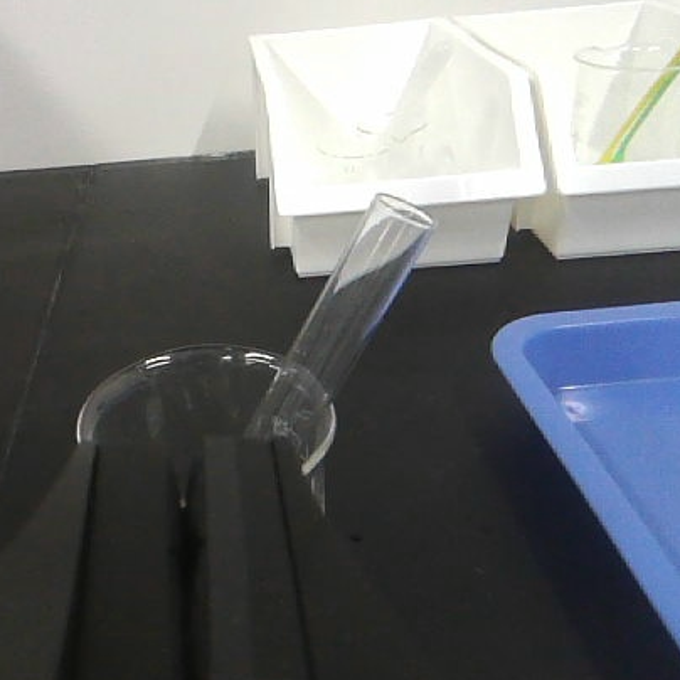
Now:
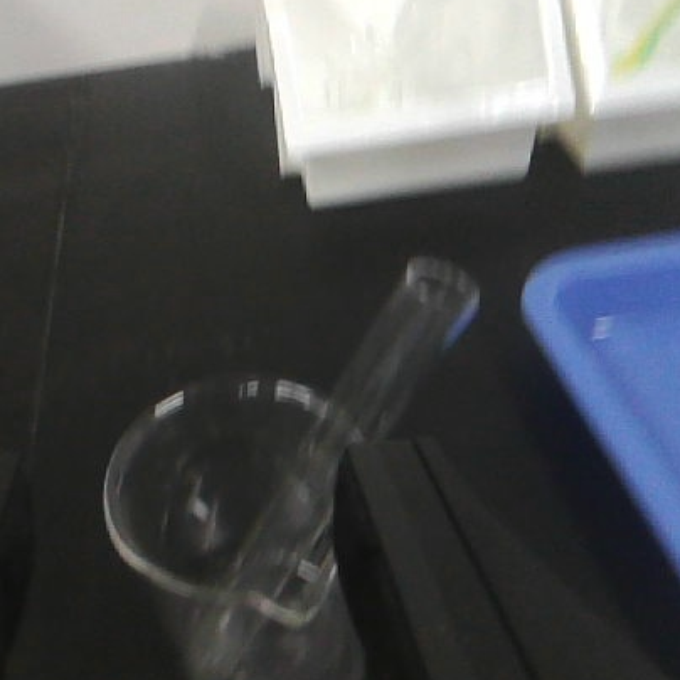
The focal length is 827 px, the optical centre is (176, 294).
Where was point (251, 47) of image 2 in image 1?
[250, 151]
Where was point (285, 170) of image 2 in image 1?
[275, 243]
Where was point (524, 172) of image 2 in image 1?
[500, 253]
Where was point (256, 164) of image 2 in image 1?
[249, 241]
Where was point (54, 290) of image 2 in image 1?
[43, 334]
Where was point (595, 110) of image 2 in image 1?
[563, 184]
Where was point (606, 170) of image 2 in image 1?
[579, 255]
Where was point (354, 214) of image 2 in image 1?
hidden
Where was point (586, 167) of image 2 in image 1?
[559, 251]
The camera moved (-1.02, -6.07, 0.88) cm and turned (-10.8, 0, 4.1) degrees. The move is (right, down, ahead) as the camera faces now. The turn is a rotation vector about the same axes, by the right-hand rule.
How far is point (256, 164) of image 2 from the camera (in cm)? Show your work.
Match in image 1: (249, 241)
Lens distortion: small
Corrected for the turn = (249, 241) rotated by (10.8, 0, -4.1) degrees = (241, 75)
Parallax in y = 75 - 164 = -89 px
Pixels from centre = 75 - 294 = -219 px
Depth = (focal length * move down - pixels from centre * move ahead) / parallax = (827 * (-6.07) - (-219) * 0.88) / (-89) = (-5019.89 - (-192.72)) / (-89) = -4827.17 / (-89) = 54.2 cm
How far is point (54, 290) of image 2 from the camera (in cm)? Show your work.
Match in image 1: (43, 334)
Lens distortion: small
Corrected for the turn = (43, 334) rotated by (10.8, 0, -4.1) degrees = (40, 187)
Parallax in y = 187 - 290 = -103 px
Pixels from centre = 187 - 294 = -107 px
Depth = (focal length * move down - pixels from centre * move ahead) / parallax = (827 * (-6.07) - (-107) * 0.88) / (-103) = (-5019.89 - (-94.16)) / (-103) = -4925.73 / (-103) = 47.8 cm
